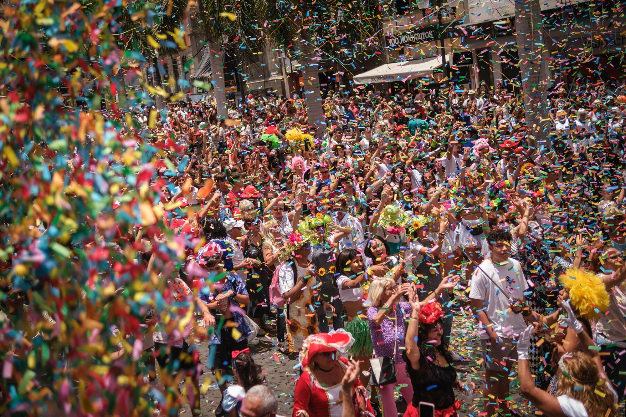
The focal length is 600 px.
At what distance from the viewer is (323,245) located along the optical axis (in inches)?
289

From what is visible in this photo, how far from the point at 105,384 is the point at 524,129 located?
12406 mm

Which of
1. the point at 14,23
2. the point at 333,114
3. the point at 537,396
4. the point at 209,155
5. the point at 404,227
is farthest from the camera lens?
the point at 333,114

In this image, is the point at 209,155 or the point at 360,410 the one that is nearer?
the point at 360,410

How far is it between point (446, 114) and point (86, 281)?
15.0 meters

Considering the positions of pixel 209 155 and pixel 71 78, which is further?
pixel 209 155

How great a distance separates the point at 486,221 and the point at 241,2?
11783 mm

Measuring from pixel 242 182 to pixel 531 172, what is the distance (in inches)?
193

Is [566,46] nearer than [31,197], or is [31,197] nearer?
[31,197]

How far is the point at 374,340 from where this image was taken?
5465 mm

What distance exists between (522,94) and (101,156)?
1112 centimetres

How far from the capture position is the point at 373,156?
11922 millimetres

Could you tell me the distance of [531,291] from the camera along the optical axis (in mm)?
6422

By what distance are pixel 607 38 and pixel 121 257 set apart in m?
23.3

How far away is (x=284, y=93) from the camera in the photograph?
4062 centimetres

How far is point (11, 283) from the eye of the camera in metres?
2.45

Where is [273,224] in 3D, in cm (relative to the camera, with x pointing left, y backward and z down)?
(54, -829, 22)

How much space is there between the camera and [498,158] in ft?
40.9

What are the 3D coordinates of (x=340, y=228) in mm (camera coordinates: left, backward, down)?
(-344, -7582, 248)

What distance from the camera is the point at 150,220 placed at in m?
2.03

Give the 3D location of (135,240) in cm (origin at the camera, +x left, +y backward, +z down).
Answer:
(79, -269, 14)

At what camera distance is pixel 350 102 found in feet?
67.4

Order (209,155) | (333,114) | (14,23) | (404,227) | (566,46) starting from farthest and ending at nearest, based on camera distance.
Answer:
(566,46) > (333,114) > (209,155) > (404,227) > (14,23)
